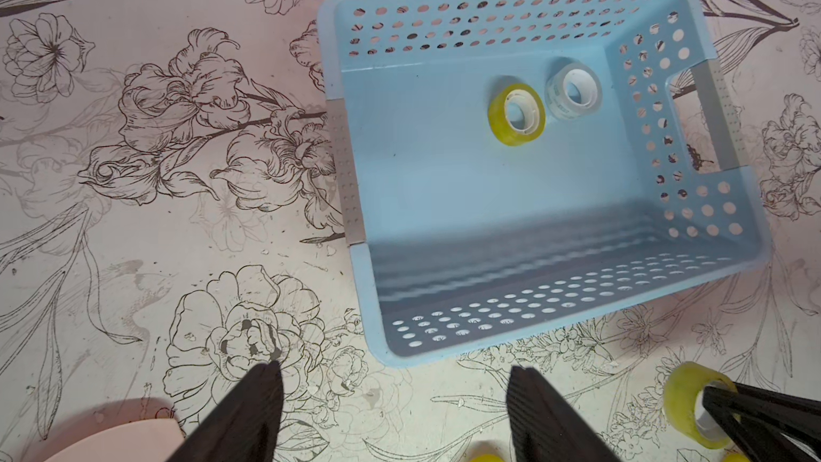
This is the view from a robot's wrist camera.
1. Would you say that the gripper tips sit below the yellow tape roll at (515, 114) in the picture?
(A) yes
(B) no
(A) yes
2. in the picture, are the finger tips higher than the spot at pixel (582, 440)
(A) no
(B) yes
(B) yes
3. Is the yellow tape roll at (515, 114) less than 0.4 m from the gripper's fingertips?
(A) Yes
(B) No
(A) Yes
